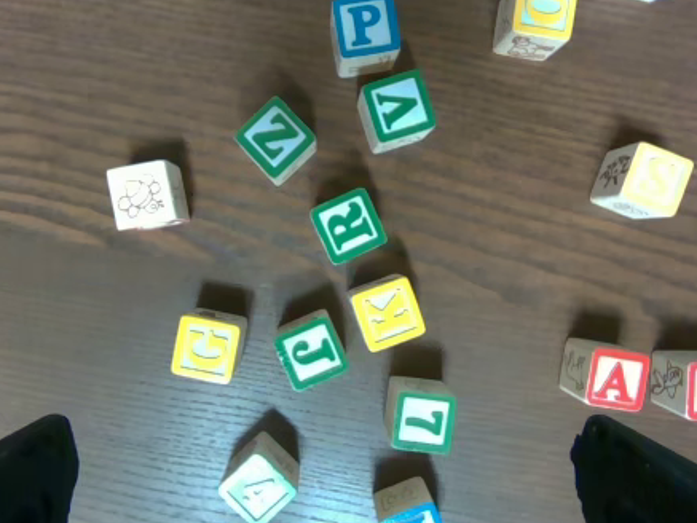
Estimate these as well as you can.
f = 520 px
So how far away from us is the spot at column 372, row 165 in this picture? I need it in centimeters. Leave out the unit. 28.5
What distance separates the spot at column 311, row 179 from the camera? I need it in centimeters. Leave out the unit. 28.3
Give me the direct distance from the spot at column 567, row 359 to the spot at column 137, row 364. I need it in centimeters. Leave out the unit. 23.7
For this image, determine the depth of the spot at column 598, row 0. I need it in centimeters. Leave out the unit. 29.0
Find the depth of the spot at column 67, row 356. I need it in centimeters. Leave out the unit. 27.8
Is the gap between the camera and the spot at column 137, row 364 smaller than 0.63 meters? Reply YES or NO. YES
